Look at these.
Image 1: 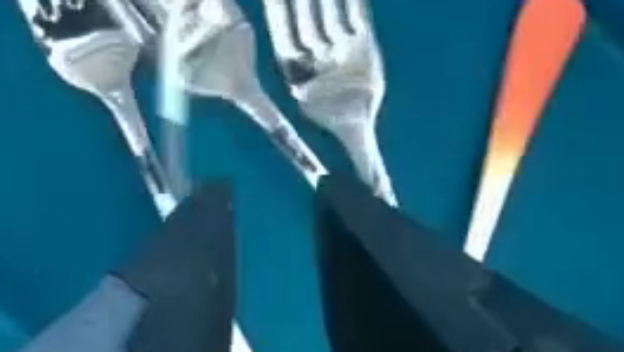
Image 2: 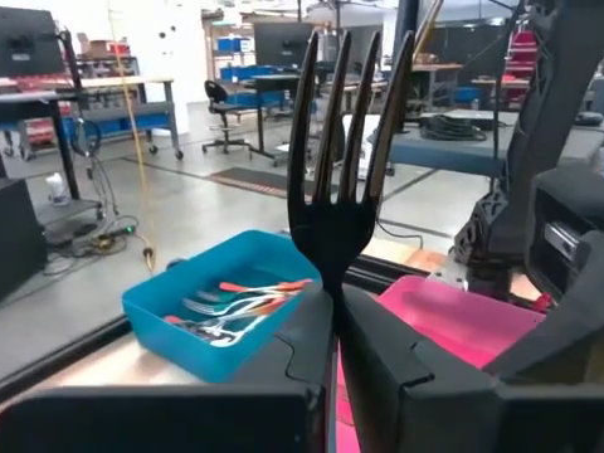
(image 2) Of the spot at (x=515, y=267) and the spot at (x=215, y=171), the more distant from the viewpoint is the spot at (x=215, y=171).
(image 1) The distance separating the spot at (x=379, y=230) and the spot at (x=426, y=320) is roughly 1.9 cm.
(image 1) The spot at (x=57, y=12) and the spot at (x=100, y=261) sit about 6.7 cm from each other.
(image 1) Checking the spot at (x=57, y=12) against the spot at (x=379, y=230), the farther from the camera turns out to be the spot at (x=57, y=12).
